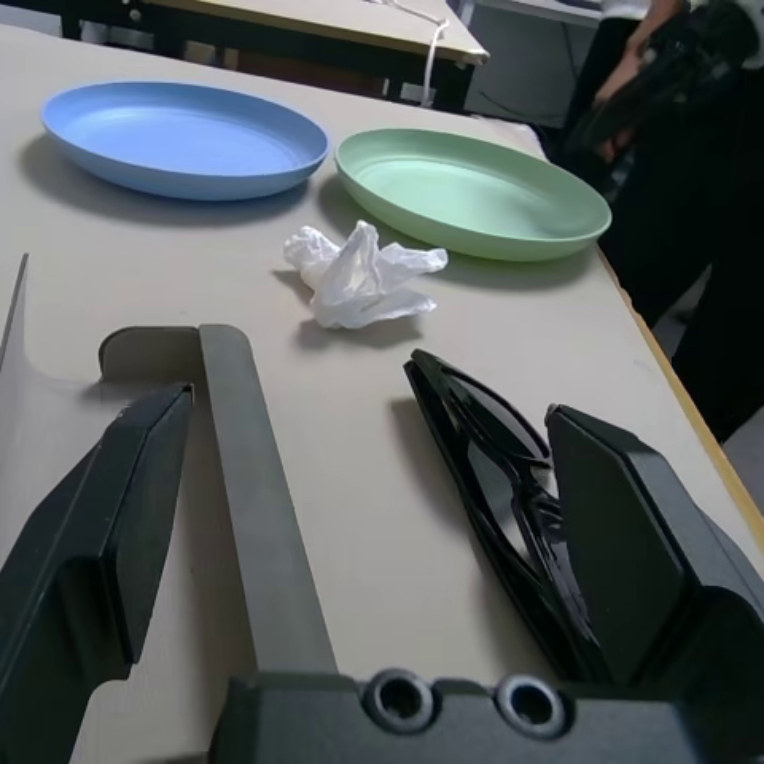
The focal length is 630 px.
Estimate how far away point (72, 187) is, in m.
0.375
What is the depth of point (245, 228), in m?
0.371
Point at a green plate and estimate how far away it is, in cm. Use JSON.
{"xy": [454, 191], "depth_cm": 47.4}
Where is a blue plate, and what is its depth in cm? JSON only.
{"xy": [167, 139], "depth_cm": 44.4}
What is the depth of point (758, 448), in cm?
140.8
